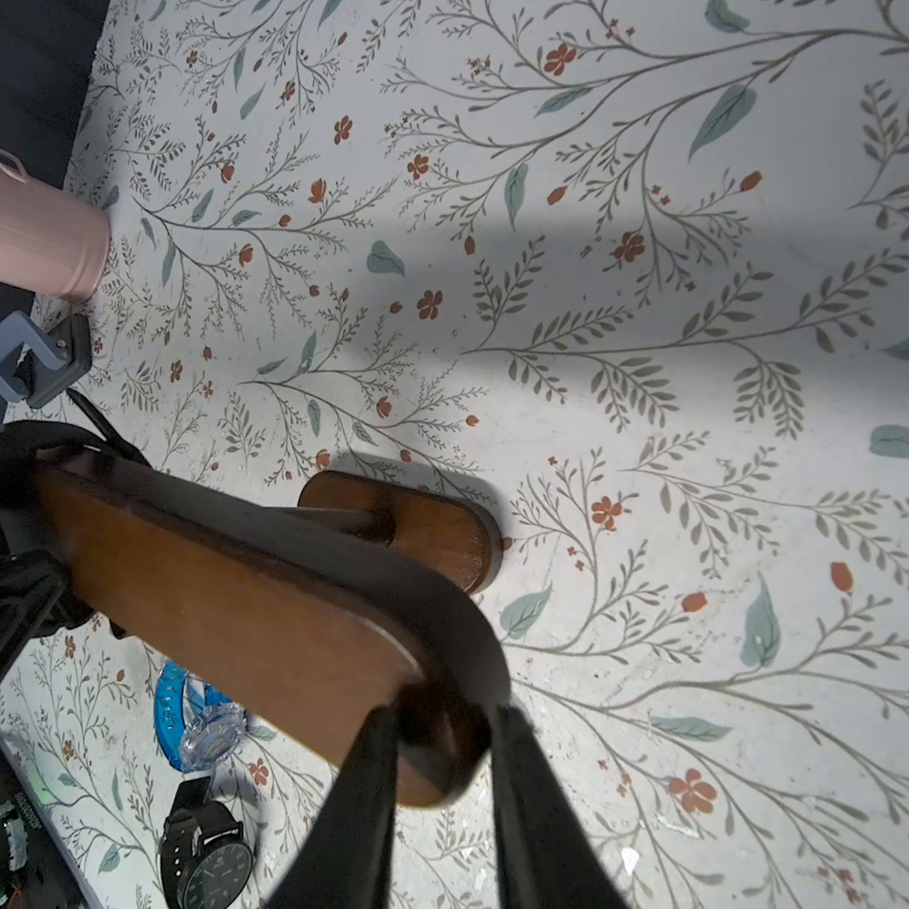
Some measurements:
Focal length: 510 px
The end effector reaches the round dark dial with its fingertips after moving 0.134 m to the left, 0.255 m down and 0.098 m forward.
